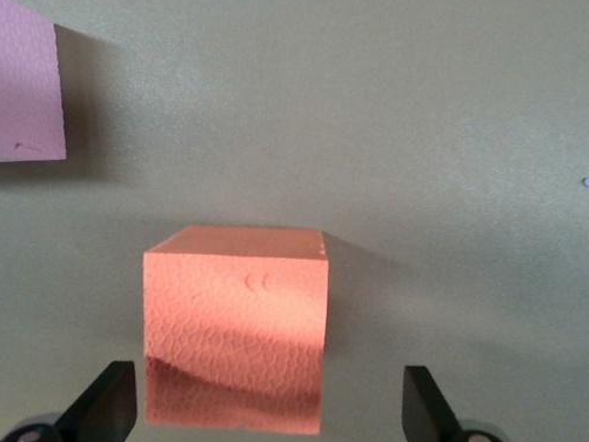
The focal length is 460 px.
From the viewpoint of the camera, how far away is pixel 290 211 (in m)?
0.20

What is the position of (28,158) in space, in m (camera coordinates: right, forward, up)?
(-0.104, 0.178, 0.025)

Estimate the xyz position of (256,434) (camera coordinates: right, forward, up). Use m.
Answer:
(-0.018, 0.219, -0.103)

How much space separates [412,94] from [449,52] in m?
0.02

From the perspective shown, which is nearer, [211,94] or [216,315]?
[216,315]

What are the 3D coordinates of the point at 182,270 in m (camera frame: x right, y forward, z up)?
(-0.036, 0.146, -0.016)

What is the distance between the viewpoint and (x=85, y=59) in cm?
20.0

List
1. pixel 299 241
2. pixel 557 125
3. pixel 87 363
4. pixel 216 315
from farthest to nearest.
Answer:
pixel 87 363
pixel 557 125
pixel 299 241
pixel 216 315

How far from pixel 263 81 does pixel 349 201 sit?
0.212 ft

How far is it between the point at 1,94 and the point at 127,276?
91mm

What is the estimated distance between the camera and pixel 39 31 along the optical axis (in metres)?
0.19

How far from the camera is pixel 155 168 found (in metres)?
0.20

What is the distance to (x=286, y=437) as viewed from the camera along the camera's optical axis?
0.22m

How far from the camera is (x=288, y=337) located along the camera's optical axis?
0.15 m

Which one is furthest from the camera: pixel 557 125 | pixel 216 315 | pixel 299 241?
pixel 557 125

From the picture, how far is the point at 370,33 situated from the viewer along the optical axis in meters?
0.19

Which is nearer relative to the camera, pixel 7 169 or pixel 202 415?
pixel 202 415

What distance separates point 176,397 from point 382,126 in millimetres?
135

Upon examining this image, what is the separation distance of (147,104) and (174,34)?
0.106 ft

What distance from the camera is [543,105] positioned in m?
0.20

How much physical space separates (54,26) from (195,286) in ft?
0.46

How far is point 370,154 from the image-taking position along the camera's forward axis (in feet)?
0.66

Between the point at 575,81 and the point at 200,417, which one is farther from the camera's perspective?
the point at 575,81
